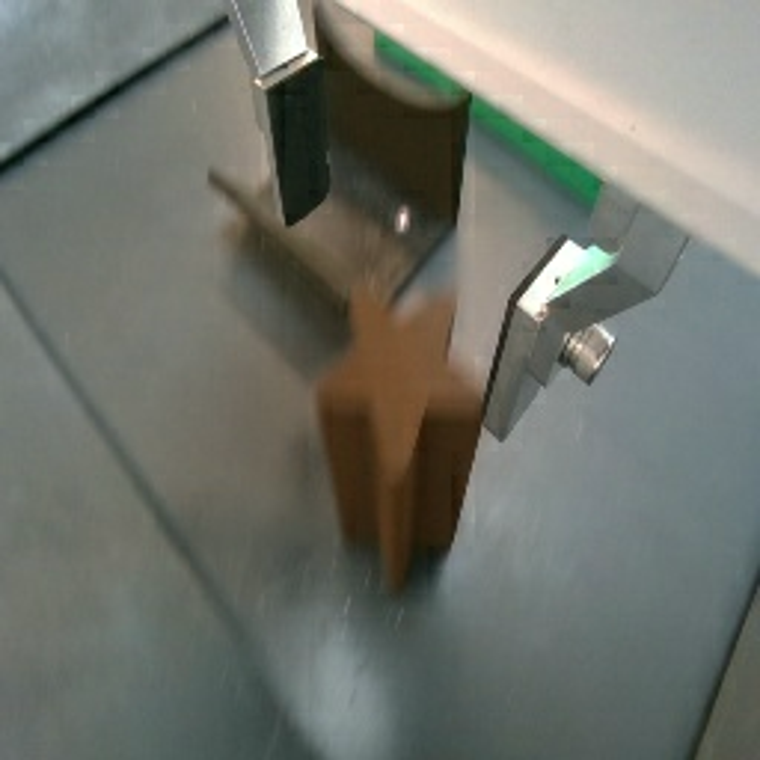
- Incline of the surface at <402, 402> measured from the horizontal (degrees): 5
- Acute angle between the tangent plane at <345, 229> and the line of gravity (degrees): 90
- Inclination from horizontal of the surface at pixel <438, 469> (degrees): 90
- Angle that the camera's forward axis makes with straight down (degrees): 33
